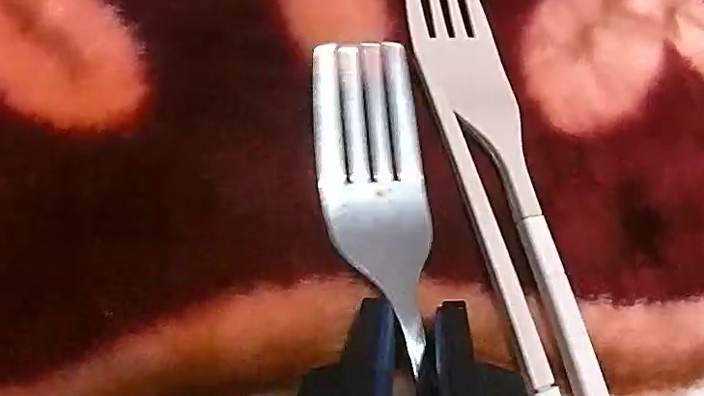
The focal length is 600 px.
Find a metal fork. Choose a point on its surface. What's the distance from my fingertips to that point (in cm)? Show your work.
Where the fingertips would meet: pixel (418, 320), depth ≈ 13.1 cm
Metal fork: pixel (364, 111), depth ≈ 14.1 cm
Forward = object depth − fingertip depth = 14.1 − 13.1 = 1.0 cm
Right of the fingertips ≈ -1.3 cm
Down from the fingertips ≈ -4.7 cm
Distance = √(forward² + right² + down²) = √(1.0² + (-1.3)² + (-4.7)²) = 5.0 cm
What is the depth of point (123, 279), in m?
0.109
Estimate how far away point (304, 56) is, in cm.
14.7
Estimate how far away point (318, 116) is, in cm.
13.8
